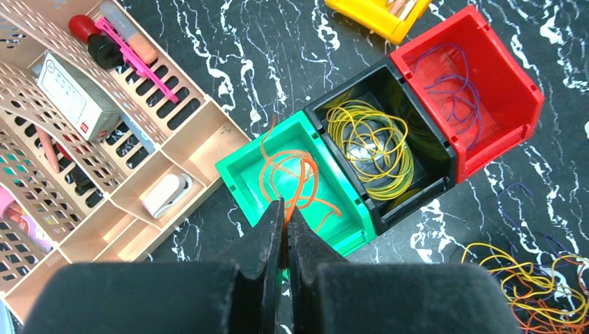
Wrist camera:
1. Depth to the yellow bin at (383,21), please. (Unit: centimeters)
From the lens, the yellow bin at (383,21) is about 40 cm away.
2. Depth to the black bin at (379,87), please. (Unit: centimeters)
From the lens, the black bin at (379,87) is about 39 cm away.
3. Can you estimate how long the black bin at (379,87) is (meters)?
The overall length of the black bin at (379,87) works out to 0.18 m.
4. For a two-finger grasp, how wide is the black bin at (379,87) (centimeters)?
A grasp on the black bin at (379,87) requires a jaw opening of about 12 cm.
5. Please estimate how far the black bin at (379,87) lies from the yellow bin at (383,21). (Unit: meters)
The real-world distance between the black bin at (379,87) and the yellow bin at (383,21) is approximately 0.09 m.
